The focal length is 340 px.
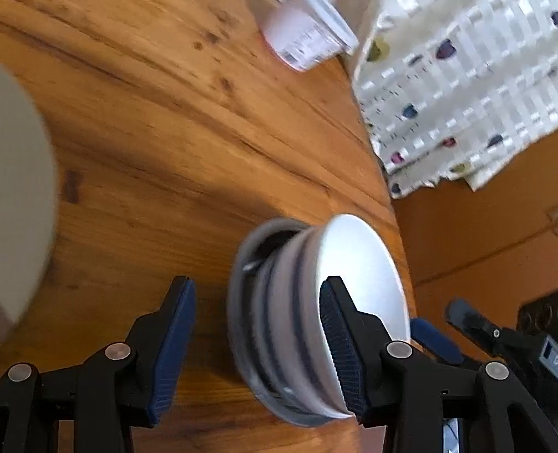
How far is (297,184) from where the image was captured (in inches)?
12.55

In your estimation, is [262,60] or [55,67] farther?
[262,60]

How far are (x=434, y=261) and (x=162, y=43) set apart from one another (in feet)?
3.384

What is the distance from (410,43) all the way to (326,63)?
0.229 m

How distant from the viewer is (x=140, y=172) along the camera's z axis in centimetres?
19.1

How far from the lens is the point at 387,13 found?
510mm

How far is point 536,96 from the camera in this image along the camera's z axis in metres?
0.718

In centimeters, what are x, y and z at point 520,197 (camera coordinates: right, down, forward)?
(75.3, -7.2, 86.4)

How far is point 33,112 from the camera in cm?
11.4

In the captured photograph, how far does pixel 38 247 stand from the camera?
10.3cm

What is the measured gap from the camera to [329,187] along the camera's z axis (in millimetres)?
368

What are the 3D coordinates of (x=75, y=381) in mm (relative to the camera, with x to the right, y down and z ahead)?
(-48, 39, 65)

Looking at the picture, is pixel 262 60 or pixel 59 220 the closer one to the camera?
pixel 59 220

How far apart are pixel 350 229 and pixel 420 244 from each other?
99.8 centimetres

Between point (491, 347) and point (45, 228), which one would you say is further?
point (491, 347)

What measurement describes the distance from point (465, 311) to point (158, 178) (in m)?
0.216

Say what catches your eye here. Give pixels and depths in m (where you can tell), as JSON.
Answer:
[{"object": "white tub", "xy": [306, 31], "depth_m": 0.369}, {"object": "grey plate", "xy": [237, 326]}, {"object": "round wooden table", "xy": [145, 93], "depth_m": 0.214}]

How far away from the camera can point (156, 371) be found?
7.3cm
